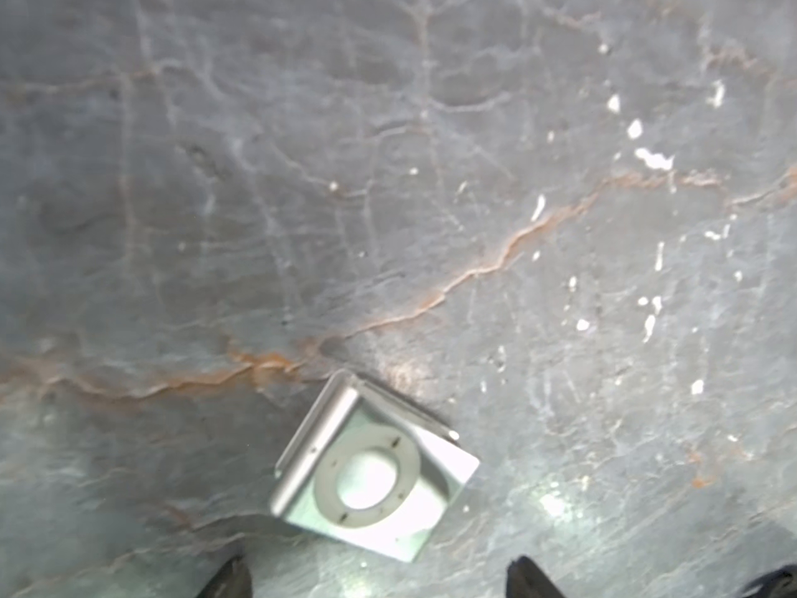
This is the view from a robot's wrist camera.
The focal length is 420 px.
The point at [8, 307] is 0.0 centimetres above the table.
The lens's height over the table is 7.9 centimetres.
